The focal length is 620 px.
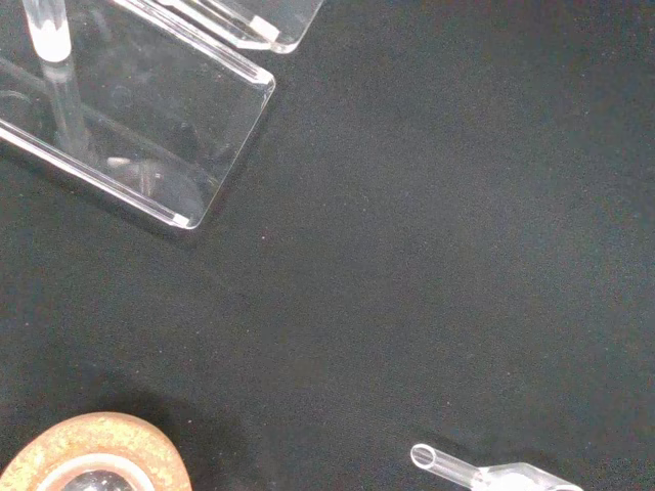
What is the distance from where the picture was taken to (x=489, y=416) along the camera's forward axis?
34.1 cm

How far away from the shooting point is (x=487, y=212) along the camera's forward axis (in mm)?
362

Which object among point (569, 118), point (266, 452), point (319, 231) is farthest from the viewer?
point (569, 118)

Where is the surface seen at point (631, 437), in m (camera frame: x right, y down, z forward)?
(0.175, 0.111, 0.366)

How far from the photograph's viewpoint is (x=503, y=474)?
1.084 ft

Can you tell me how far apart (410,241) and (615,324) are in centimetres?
13.8

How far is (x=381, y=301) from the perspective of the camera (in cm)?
33.3

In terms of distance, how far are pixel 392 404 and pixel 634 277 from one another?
17.6cm

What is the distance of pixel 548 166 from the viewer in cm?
38.0

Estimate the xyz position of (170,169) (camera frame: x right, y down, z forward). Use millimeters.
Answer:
(-79, -38, 311)

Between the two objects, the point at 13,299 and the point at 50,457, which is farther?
the point at 13,299

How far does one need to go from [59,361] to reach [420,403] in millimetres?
178

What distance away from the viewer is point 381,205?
343 mm

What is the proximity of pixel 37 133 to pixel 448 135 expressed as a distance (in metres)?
0.217

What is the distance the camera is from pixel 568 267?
0.372 meters

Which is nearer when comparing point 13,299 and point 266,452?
point 13,299

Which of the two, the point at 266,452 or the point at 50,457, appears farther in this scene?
the point at 266,452

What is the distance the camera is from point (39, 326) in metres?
0.282

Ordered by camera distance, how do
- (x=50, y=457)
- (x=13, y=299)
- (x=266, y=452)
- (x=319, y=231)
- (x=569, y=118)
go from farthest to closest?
(x=569, y=118)
(x=319, y=231)
(x=266, y=452)
(x=13, y=299)
(x=50, y=457)

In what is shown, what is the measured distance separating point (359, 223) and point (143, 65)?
0.446 ft

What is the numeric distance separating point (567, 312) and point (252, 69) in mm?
226

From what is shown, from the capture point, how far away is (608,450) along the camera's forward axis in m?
0.360

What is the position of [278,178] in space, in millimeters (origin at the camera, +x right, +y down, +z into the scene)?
(-27, -36, 327)
